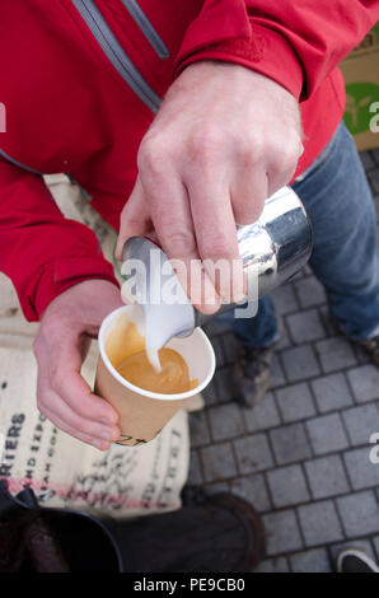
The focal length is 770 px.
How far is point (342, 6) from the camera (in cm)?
41.2
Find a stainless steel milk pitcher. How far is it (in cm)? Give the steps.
Location: (256, 253)
Edge pixels: (143, 305), (309, 224)
Size in pixels = √((309 - 143)² + (305 - 224)²) = 185 px
Physical size ≈ 10.6 cm
Depth = focal length × physical size / size in pixels = 770 × 10.6 / 185 = 44.1 cm
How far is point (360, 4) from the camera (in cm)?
42.1
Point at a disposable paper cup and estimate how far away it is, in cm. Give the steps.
Location: (140, 400)
Edge pixels: (117, 443), (196, 328)
Size in pixels = √((196 - 117)² + (443 - 328)²) = 140 px
Physical size ≈ 8.0 cm
Depth = focal length × physical size / size in pixels = 770 × 8.0 / 140 = 44.0 cm
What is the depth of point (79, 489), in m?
0.611
